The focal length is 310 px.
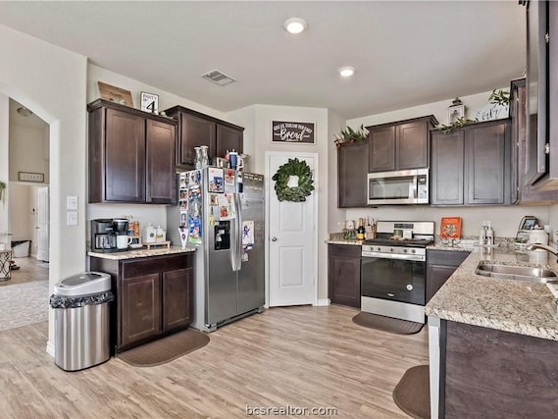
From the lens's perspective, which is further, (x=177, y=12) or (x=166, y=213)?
(x=166, y=213)

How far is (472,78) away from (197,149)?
126 inches

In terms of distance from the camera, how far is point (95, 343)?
2678mm

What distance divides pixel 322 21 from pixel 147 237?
272 cm

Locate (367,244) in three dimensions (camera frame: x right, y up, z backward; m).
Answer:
(1.16, -0.46, -4.01)

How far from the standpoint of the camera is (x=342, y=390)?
2.24 meters

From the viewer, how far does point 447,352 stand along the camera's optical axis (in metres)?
1.19

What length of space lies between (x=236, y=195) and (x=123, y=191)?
119 centimetres

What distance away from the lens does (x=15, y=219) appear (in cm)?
882

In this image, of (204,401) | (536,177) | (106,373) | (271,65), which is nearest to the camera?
(536,177)

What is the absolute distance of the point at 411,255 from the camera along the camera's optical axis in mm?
3653

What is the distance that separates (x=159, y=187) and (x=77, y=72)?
1.30 m

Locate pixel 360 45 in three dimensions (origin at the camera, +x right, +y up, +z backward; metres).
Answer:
(0.73, 1.47, -2.73)

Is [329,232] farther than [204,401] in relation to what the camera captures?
Yes

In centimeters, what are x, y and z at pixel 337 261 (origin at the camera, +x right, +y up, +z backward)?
(83, -73, -431)

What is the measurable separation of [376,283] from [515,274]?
184 cm

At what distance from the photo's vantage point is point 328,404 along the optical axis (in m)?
2.08

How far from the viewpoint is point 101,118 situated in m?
3.02

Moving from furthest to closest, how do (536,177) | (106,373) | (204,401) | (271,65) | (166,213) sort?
(166,213) > (271,65) > (106,373) > (204,401) > (536,177)

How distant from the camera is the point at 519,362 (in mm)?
1057

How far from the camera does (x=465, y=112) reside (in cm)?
386

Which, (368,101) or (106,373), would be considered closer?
(106,373)

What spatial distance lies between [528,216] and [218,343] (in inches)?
146
